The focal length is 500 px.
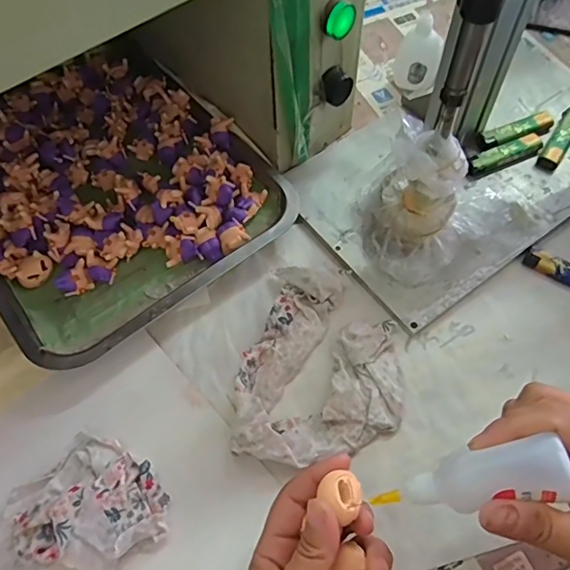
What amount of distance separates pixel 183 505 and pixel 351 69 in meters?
0.390

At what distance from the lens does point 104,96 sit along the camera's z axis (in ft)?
1.692

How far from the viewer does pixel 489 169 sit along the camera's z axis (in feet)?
1.576

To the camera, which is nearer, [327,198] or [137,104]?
[327,198]

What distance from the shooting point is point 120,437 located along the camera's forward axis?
37.4 centimetres

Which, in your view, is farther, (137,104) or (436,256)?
(137,104)

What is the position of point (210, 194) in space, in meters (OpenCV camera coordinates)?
(-0.066, -0.081, 0.445)

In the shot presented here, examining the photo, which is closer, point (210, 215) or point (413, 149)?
point (413, 149)

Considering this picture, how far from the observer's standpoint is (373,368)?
397mm

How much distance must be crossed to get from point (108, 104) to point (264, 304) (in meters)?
0.275

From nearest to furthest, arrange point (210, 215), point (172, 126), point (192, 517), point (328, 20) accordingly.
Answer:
point (192, 517)
point (328, 20)
point (210, 215)
point (172, 126)

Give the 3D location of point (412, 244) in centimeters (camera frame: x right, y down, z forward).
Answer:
(10.9, -3.5, 43.0)

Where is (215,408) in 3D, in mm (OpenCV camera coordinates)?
(-54, 96, 389)

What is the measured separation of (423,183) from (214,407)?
230 millimetres

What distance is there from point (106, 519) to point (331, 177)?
1.136 feet

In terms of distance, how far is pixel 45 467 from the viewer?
365 millimetres

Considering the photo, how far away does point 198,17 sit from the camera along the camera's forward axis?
1.803ft

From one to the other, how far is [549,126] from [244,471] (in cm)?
44.1

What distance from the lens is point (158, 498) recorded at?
0.354 m

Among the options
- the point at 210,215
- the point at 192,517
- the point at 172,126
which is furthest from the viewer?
the point at 172,126

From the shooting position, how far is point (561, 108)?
0.520m

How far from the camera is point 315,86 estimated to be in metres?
0.436

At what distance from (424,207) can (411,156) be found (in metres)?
0.057
